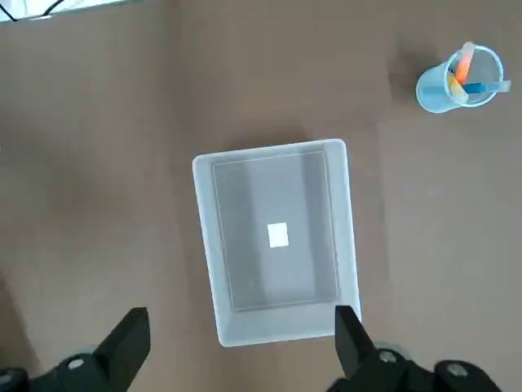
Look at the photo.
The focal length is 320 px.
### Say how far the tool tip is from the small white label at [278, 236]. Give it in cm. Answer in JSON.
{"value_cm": 45.0}

